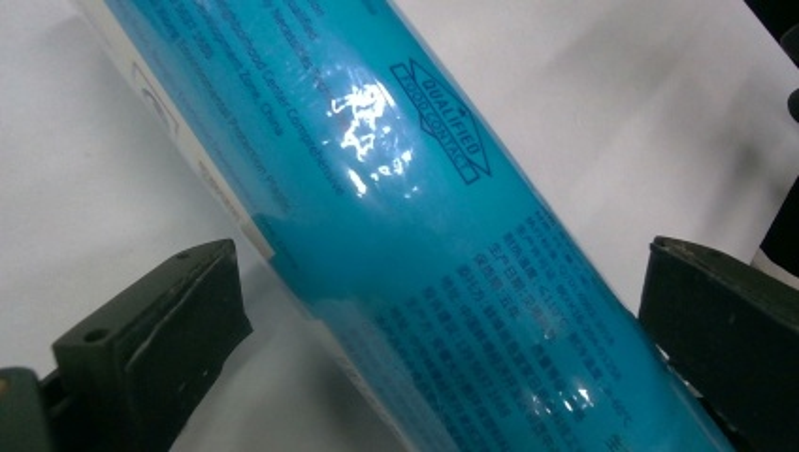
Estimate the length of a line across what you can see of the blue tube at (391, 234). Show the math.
Actual size: about 4.7 cm
Endpoints: (303, 302), (502, 150)
Size in pixels = sqrt((502 - 303)^2 + (302 - 150)^2) = 250 px
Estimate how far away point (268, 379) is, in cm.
10.5
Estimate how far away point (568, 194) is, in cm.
16.2
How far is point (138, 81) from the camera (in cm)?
7.3
